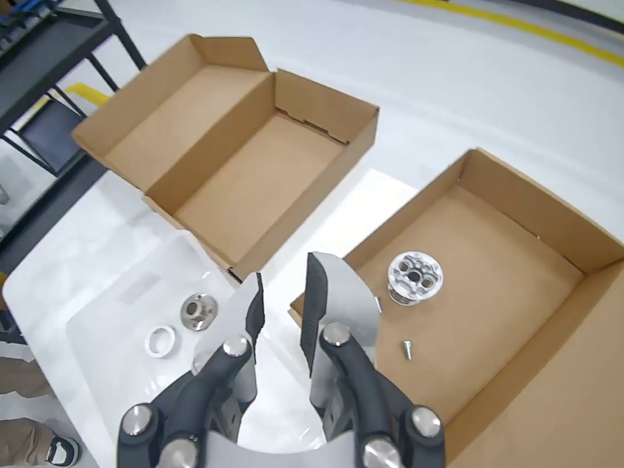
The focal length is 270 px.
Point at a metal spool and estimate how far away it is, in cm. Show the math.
Position in the image: (415, 278)
Edge pixels: (387, 279), (443, 279)
Apparent size = 443 − 387 = 56 px
True size ≈ 5.9 cm
Depth = focal length × true size ÷ apparent size = 270 × 5.9 ÷ 56 = 28.4 cm
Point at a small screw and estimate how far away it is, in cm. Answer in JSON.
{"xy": [408, 348], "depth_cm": 32.0}
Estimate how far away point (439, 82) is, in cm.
113.9
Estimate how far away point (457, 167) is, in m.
0.348
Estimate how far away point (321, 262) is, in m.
0.109
